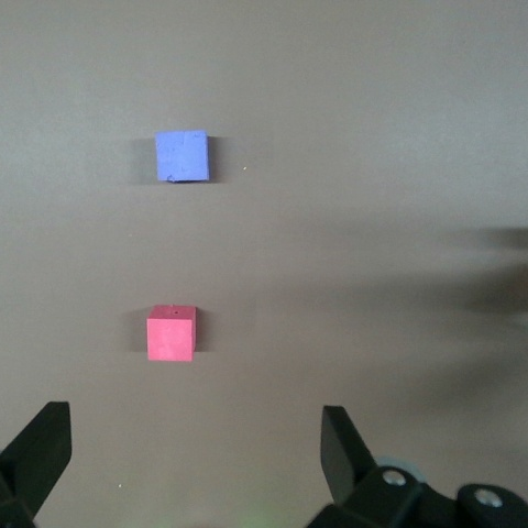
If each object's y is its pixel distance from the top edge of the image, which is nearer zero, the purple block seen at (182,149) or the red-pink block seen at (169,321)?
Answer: The purple block
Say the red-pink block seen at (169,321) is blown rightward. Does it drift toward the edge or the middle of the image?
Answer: The middle
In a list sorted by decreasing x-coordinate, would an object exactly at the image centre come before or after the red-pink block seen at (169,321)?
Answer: Before
